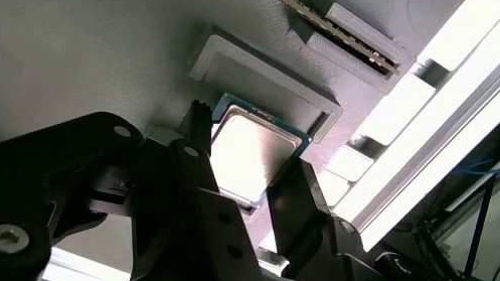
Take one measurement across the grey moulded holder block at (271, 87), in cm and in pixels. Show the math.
Actual span ≈ 5.9 cm
Opposite edges: (197, 49), (335, 120)
Span in the image = sqrt((335 - 197)^2 + (120 - 49)^2) = 155 px
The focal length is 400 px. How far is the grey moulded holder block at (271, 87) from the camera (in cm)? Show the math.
Distance from the camera = focal length * actual span / span in the image = 400 * 5.9 / 155 = 15.2 cm
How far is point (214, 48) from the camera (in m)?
0.14
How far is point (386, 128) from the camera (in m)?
0.18
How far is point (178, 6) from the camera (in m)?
0.14
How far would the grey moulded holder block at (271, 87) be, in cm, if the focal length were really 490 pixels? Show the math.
Distance from the camera = focal length * actual span / span in the image = 490 * 5.9 / 155 = 18.7 cm
